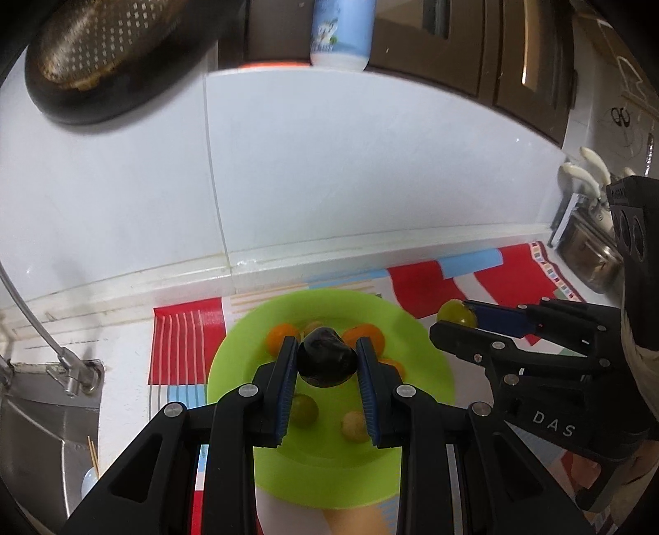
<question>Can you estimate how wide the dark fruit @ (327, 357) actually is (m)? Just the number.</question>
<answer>0.027</answer>
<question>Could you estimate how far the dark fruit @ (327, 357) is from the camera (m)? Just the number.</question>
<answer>0.104</answer>
